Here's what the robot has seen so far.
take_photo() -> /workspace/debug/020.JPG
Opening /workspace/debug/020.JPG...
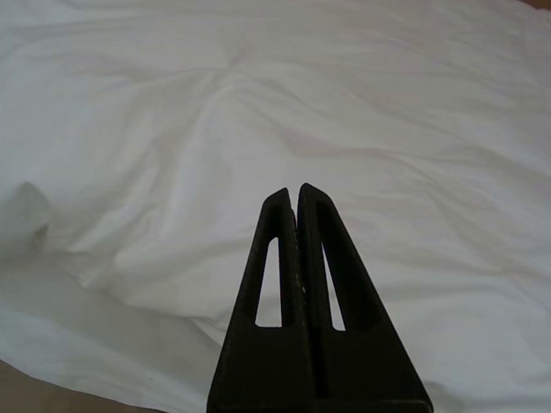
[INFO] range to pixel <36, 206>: 0.34 meters.
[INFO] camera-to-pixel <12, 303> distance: 0.55 meters.
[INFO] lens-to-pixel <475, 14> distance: 1.12 meters.
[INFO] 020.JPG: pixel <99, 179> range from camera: 0.35 meters.
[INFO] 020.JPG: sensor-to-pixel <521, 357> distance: 0.37 meters.
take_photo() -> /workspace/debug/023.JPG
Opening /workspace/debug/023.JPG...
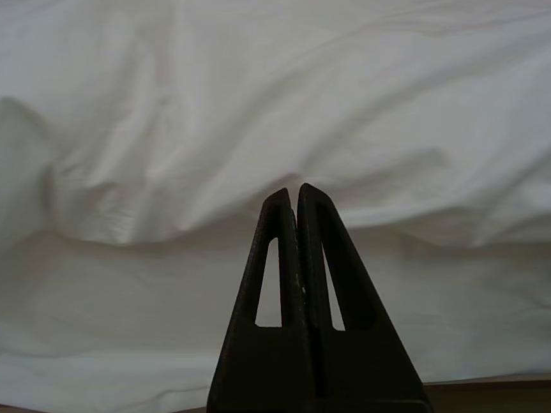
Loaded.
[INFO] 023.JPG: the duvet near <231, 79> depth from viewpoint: 0.30 meters.
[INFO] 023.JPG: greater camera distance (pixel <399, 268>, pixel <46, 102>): Pixel <399, 268>.
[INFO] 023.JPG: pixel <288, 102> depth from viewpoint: 0.29 meters.
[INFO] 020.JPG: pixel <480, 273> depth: 0.40 meters.
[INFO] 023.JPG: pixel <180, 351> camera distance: 0.46 meters.
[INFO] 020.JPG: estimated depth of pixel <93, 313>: 0.50 meters.
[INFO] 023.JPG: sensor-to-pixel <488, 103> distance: 0.29 meters.
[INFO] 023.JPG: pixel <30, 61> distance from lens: 0.27 meters.
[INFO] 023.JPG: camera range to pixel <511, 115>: 0.28 meters.
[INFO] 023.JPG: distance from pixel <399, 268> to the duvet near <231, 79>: 0.22 meters.
